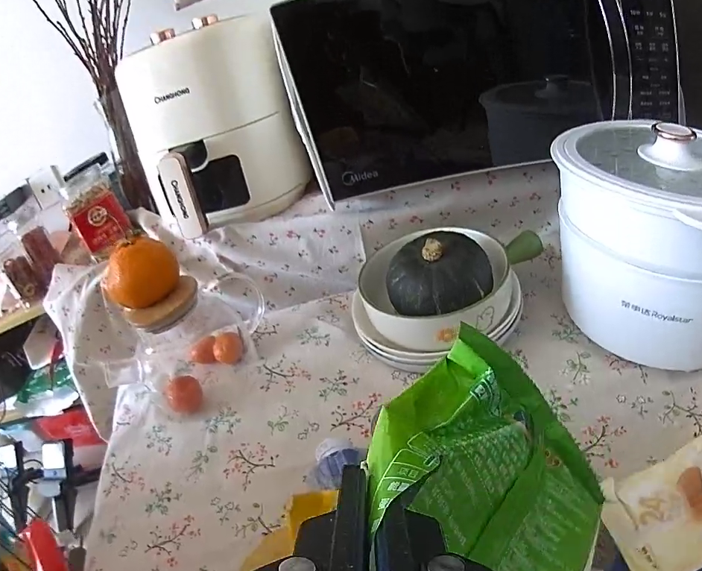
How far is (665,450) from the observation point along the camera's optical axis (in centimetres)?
28.9

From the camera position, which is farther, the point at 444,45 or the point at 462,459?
the point at 444,45

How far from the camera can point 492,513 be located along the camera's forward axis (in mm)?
115

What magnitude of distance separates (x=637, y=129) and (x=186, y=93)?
52.1 centimetres

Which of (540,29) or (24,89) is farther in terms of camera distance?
(24,89)

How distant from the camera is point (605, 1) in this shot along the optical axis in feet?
1.214

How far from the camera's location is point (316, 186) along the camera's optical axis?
672mm

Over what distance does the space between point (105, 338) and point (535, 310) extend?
2.063 ft

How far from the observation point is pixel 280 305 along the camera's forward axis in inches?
24.35

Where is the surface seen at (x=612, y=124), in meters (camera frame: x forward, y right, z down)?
(0.412, 0.273, -0.183)

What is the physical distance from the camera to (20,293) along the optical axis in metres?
0.662

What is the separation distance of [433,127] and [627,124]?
214 millimetres

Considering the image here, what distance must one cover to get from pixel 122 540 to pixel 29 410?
1.955ft

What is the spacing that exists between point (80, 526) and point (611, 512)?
3.065ft

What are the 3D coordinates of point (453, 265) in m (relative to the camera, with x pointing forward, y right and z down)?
(0.394, 0.089, -0.019)

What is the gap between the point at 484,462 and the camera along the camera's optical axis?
0.394 feet

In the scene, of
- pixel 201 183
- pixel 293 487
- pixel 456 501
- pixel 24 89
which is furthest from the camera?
pixel 24 89

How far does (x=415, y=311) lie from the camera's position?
15.76 inches

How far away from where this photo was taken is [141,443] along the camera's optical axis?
45.6 cm

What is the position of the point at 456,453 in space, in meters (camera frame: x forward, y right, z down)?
(0.118, 0.029, 0.046)

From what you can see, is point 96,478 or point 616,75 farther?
point 96,478

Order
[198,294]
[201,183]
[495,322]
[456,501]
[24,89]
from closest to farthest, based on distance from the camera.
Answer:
[456,501] → [495,322] → [198,294] → [201,183] → [24,89]

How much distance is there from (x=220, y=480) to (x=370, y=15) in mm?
474
